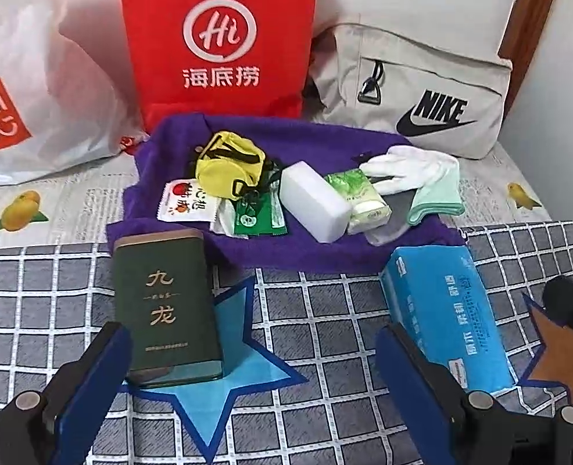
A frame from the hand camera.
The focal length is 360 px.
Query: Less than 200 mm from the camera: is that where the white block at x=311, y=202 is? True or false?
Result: False
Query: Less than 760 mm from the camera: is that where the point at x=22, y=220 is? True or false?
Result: True
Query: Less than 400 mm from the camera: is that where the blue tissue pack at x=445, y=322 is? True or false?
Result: True
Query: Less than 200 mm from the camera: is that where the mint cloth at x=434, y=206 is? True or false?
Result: False
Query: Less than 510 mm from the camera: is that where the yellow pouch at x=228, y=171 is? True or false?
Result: True
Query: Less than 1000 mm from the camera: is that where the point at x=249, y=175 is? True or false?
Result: True
